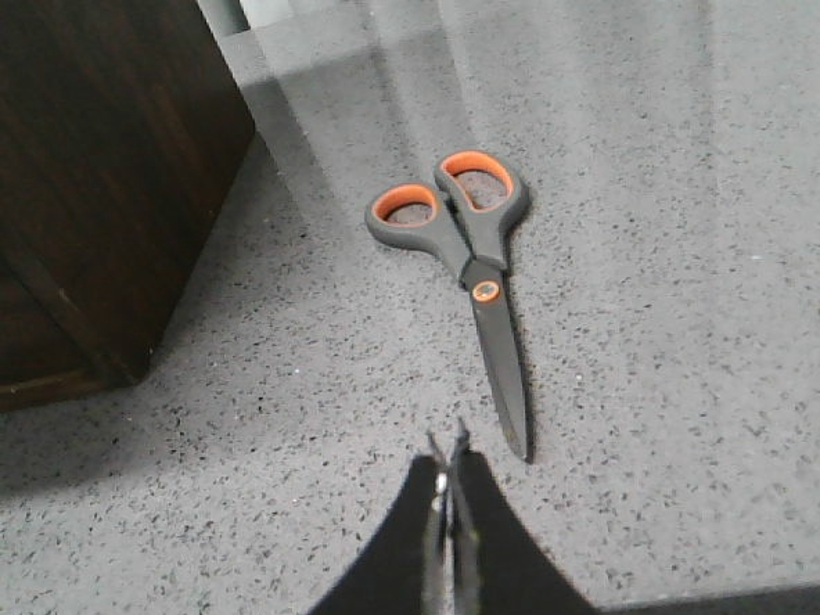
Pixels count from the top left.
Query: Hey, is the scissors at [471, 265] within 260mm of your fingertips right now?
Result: Yes.
